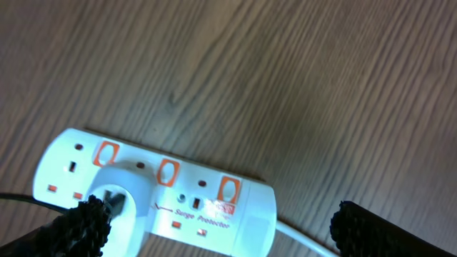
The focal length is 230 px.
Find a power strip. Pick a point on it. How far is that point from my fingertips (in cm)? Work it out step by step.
Where the fingertips would meet: pixel (226, 212), depth: about 9.5 cm
Power strip: pixel (196, 204), depth: about 19.2 cm
Ahead = object depth - fingertip depth = 19.2 - 9.5 = 9.7 cm
Right of the fingertips: about -2.5 cm
Down from the fingertips: about 2.9 cm
Distance = sqrt(ahead^2 + right^2 + down^2) = sqrt(9.7^2 + (-2.5)^2 + 2.9^2) = 10.4 cm
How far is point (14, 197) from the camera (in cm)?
21.5
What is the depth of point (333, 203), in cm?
22.0
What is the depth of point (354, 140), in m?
0.223
